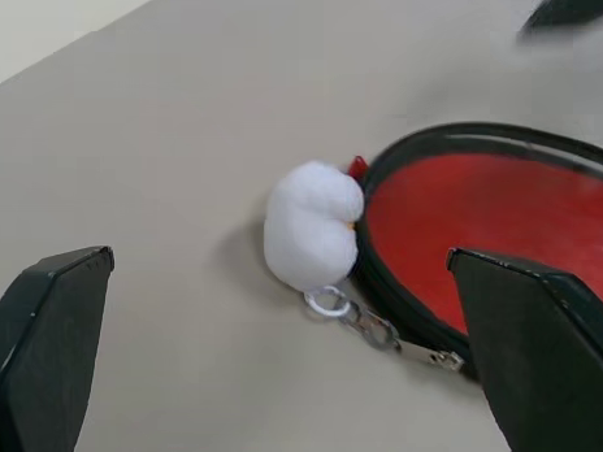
| the white fluffy charm measured width | 4.2 cm. |
| the white fluffy charm estimated length | 6.2 cm. |
